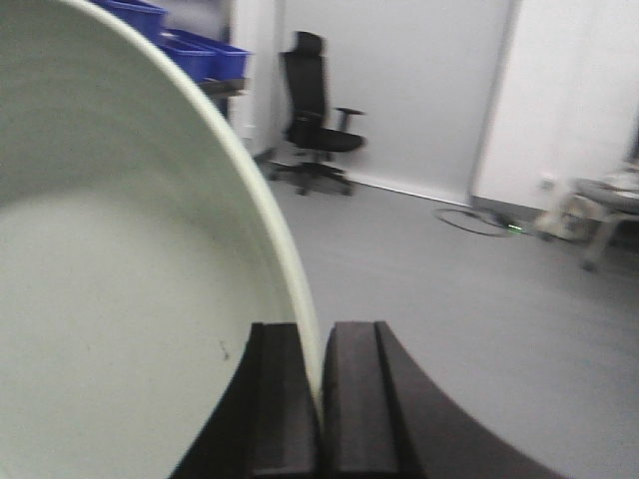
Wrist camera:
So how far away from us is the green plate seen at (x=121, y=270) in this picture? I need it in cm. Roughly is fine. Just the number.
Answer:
15
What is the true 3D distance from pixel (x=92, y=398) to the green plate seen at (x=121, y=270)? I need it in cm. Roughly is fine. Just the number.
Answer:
4
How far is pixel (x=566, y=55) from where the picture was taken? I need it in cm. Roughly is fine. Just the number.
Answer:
348
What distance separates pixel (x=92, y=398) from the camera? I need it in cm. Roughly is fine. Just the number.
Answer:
15
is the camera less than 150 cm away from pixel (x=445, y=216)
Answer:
No.
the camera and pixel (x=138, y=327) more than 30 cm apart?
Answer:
No.
